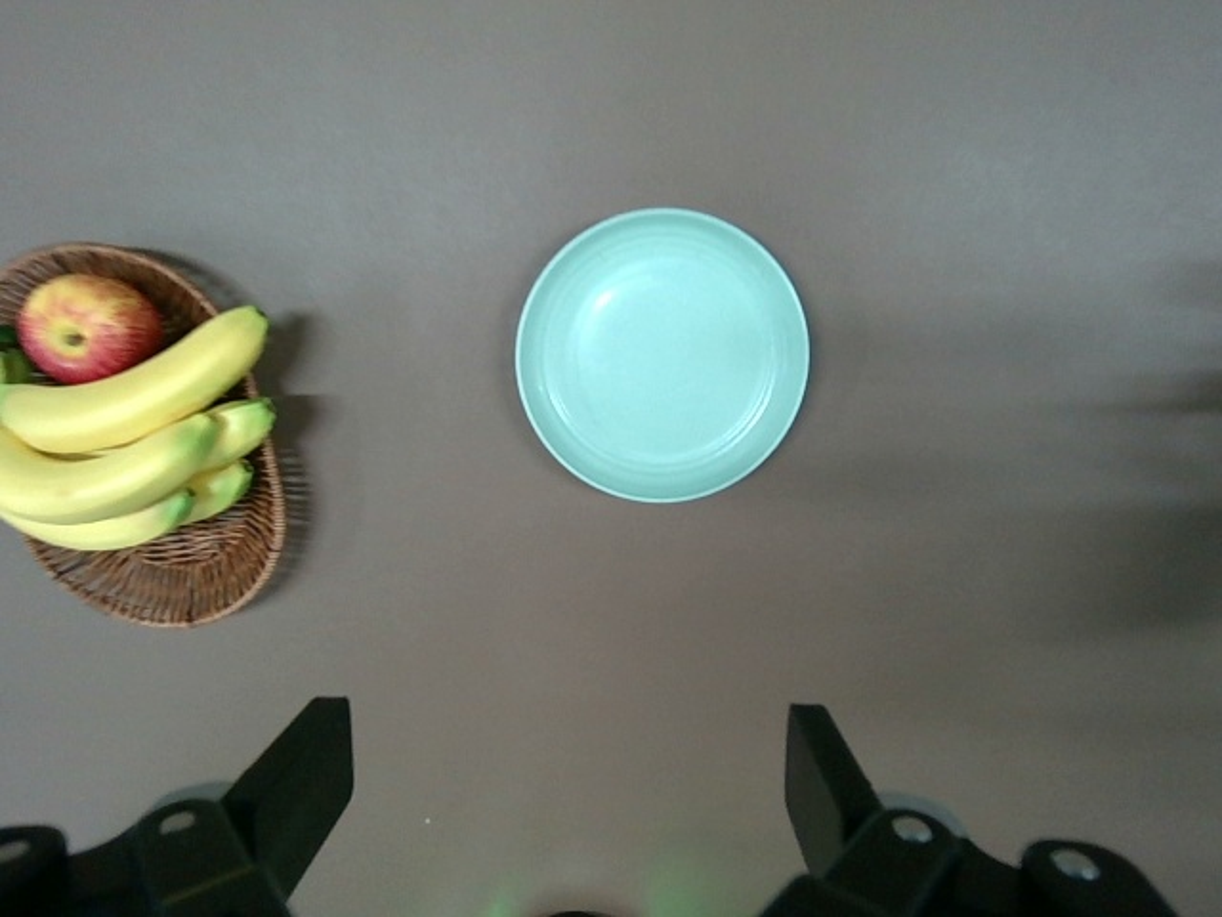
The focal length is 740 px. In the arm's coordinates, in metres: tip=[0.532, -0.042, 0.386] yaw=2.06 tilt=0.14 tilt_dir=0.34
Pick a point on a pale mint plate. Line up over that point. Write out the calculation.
Pale mint plate: pixel (663, 342)
Spot straight below the gripper: (613, 435)
Offset right in the image ≈ 0.037 m
Offset up in the image ≈ 0.064 m
Image right, in the arm's axes = (cos(yaw), sin(yaw)) = (cos(2.06), sin(2.06)) = (-0.470, 0.883)
Image up, in the arm's axes = (-sin(yaw), cos(yaw)) = (-0.883, -0.470)
Move = offset right × image right + offset up × image up = 0.037 × (-0.470, 0.883) + 0.064 × (-0.883, -0.470) = (-0.074, 0.003) m
Goal = tip + move = (0.532, -0.042) + (-0.074, 0.003) = (0.458, -0.039) m
Distance to move = √((-0.074)² + 0.003²) = 0.074 m
Lined up already (within 0.02 m)? 0.074 ≥ 0.02, so no
